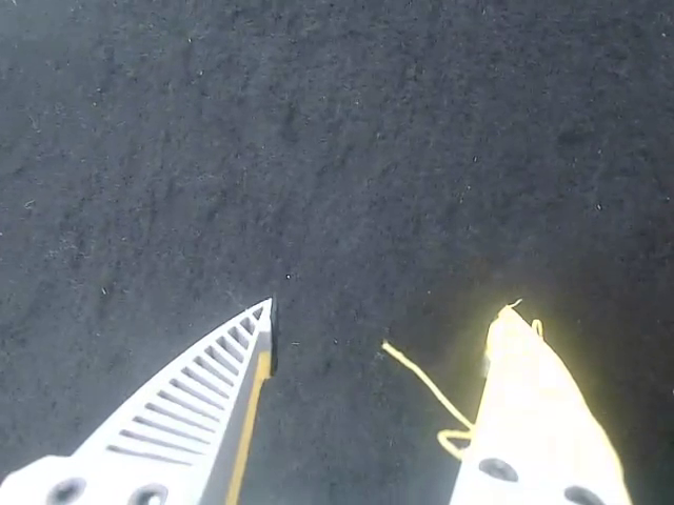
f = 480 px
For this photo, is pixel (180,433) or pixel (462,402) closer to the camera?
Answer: pixel (180,433)
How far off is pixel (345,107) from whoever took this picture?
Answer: 8.2 in
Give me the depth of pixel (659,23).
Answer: 7.7 in
